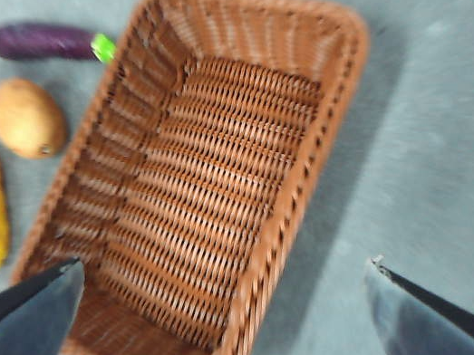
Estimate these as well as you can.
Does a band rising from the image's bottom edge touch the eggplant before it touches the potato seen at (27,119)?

no

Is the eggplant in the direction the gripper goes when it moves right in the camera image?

no

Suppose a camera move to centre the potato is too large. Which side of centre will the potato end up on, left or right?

right

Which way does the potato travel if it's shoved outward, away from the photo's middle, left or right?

left

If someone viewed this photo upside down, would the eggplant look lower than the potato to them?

yes

